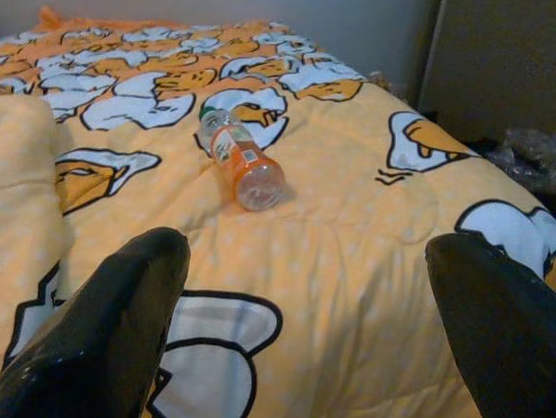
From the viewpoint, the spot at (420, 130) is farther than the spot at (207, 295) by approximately 0.212 m.
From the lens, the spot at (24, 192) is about 0.351 m away.
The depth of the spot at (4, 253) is 0.294 m.
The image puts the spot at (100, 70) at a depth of 0.784 m.
